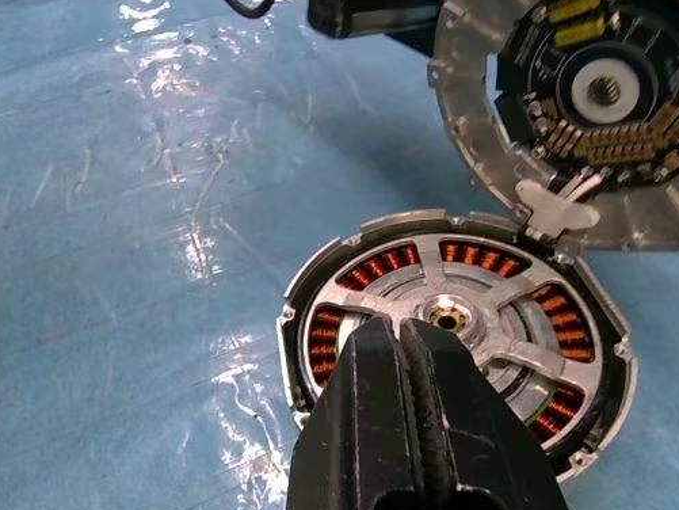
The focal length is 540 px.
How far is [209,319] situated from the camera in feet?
0.62

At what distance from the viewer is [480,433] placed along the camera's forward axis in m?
0.07

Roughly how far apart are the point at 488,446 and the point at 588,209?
0.302 feet

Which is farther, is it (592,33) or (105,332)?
(105,332)

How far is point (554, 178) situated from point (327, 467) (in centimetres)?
10.9

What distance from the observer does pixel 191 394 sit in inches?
6.73

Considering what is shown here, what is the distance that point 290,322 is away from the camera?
0.14 m

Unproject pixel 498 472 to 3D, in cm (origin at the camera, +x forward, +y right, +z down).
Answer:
(6.0, 1.8, 2.5)

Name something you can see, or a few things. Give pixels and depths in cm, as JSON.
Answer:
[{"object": "spoked rotor", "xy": [476, 320], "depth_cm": 13.5}]

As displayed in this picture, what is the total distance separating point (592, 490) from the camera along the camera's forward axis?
143 millimetres

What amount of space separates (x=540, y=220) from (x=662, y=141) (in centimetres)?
3.6

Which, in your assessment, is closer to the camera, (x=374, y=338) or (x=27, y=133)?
(x=374, y=338)

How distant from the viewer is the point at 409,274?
0.463 feet

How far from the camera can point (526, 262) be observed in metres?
0.15

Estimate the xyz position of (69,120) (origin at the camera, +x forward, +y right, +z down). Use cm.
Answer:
(29.4, -14.9, -7.4)

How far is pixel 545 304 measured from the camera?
0.475 feet

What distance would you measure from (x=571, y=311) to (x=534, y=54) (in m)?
0.07

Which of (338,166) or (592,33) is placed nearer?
(592,33)
